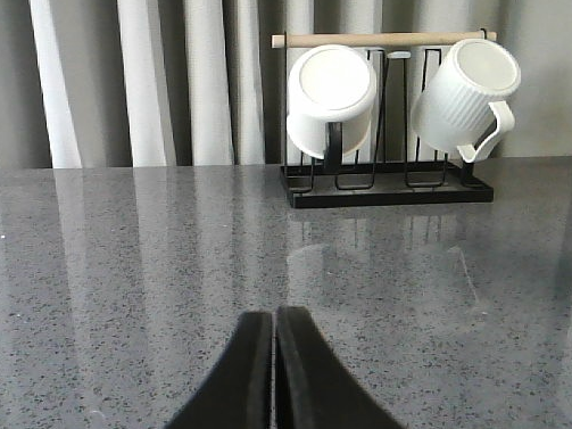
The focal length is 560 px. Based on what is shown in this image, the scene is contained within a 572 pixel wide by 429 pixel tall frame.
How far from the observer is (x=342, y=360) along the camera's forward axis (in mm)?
344

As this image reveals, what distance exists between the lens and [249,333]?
0.10 m

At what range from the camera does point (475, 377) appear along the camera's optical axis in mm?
328

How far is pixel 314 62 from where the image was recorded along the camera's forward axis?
548mm

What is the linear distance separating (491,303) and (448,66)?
0.836 feet

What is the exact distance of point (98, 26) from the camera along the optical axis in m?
0.73

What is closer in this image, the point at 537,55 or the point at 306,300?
the point at 306,300

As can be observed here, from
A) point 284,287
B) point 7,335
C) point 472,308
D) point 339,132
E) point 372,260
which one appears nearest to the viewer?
point 7,335

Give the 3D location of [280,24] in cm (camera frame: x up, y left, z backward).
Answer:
(25.1, 0.8, -73.4)

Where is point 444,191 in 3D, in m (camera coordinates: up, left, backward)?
(0.025, -0.173, -0.612)

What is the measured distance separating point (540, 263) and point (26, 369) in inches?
15.65

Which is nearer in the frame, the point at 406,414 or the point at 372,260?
the point at 406,414

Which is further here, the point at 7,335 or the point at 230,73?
the point at 230,73

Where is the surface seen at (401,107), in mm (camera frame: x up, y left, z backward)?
(138, -150, -720)

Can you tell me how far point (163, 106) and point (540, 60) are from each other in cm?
51.9

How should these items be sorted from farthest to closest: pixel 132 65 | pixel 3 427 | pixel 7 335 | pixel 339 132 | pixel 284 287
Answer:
pixel 132 65
pixel 339 132
pixel 284 287
pixel 7 335
pixel 3 427

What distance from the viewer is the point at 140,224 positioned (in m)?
0.57

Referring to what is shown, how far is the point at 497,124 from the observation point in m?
0.54

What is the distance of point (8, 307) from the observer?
409mm

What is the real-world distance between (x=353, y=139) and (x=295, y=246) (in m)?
0.14

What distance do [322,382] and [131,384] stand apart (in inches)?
10.60

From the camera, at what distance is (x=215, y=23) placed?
2.360 ft

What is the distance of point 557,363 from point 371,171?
1.360 ft
